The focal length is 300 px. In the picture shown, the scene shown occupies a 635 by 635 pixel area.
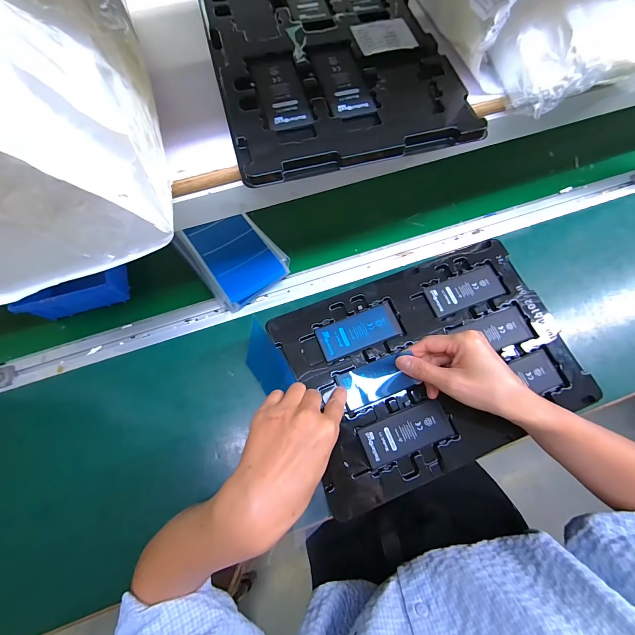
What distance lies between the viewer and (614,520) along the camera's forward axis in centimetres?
29.6

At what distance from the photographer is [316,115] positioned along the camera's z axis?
0.927 feet

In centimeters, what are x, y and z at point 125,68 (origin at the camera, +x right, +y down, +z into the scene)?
(-13.0, -16.8, 20.3)

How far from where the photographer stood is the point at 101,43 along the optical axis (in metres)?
0.187

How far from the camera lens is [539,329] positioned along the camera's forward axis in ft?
1.225

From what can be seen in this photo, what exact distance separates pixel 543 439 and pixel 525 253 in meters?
0.344

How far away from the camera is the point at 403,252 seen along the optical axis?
51.2 cm

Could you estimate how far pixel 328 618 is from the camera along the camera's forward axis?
1.007 ft

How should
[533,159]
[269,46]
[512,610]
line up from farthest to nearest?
[533,159] → [269,46] → [512,610]

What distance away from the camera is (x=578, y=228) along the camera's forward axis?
0.531 m

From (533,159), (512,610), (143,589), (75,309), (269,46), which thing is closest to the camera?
(512,610)

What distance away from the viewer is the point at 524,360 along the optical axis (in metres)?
0.363

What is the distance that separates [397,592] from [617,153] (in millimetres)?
810

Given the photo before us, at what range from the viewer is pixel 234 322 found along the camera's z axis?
17.50 inches

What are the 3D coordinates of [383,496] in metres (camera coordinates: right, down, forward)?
(0.068, 0.186, 0.312)

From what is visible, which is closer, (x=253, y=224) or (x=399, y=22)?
(x=399, y=22)

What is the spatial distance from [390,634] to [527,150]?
2.512 ft

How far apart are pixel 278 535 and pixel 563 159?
2.489 ft

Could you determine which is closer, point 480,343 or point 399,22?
point 480,343

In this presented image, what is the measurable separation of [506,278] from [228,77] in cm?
39.4

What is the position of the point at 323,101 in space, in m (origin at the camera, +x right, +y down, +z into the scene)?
(0.006, -0.208, 0.290)

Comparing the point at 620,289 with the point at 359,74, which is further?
the point at 620,289

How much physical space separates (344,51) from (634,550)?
0.540 meters
